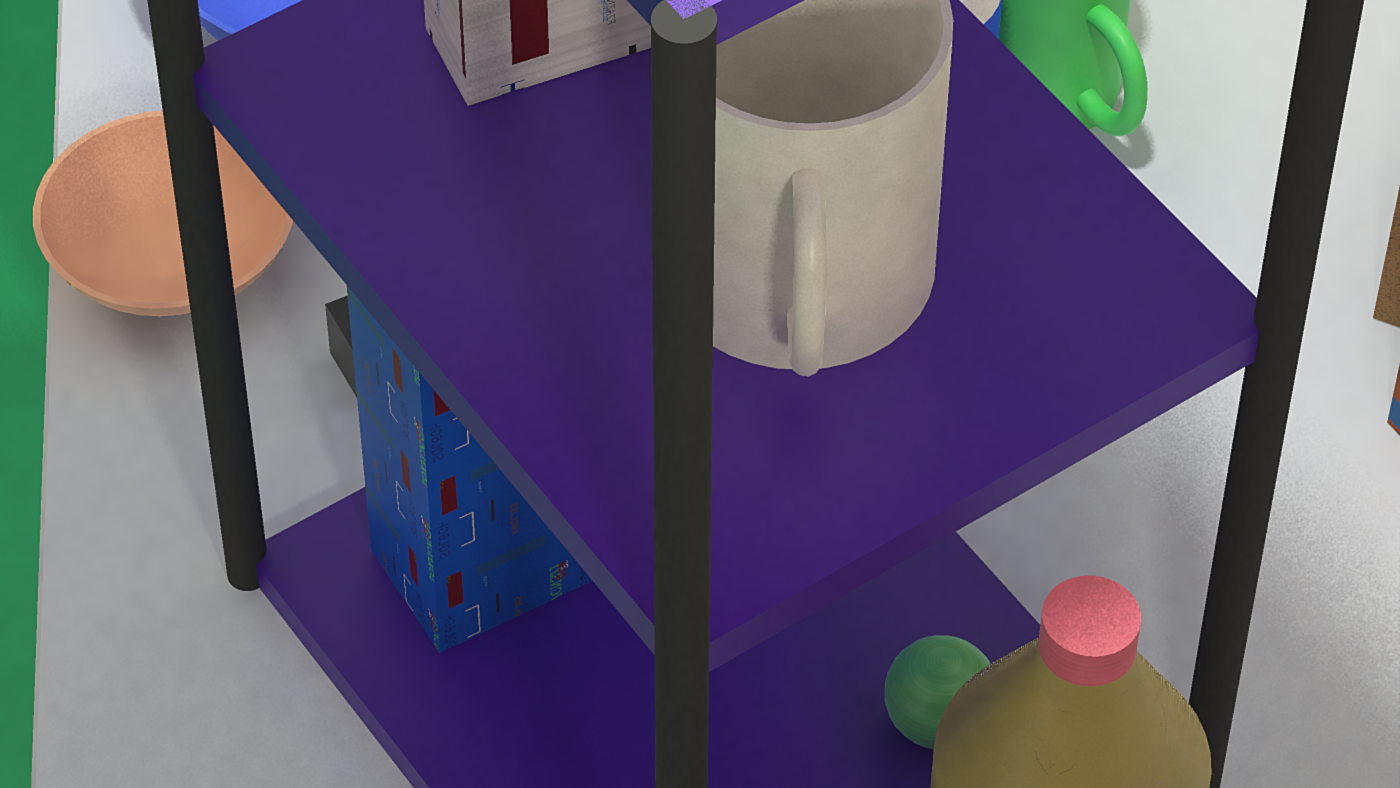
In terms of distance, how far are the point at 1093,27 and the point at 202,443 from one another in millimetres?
406

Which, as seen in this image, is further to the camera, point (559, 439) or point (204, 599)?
point (204, 599)

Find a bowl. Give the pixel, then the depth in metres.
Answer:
(133, 219), 1.796 metres

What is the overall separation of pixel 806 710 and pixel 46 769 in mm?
290

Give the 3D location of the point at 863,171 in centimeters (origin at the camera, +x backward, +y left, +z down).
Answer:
(-130.2, -5.0, -6.8)

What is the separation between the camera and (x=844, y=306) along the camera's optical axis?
1351 mm

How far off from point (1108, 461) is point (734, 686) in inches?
7.64

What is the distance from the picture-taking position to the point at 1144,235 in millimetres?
1408

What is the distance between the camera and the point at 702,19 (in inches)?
42.55

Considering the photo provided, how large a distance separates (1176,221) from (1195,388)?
2.44 inches

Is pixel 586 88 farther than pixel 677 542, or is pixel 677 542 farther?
pixel 586 88

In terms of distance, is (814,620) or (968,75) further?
(814,620)

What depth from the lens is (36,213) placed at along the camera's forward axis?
1.764 meters

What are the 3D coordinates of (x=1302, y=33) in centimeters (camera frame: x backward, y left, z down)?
(-127.9, -18.0, -10.8)

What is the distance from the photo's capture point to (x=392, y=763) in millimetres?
1633

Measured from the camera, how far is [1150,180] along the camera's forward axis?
181.8cm

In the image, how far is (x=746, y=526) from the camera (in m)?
1.333

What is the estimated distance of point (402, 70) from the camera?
1452 mm
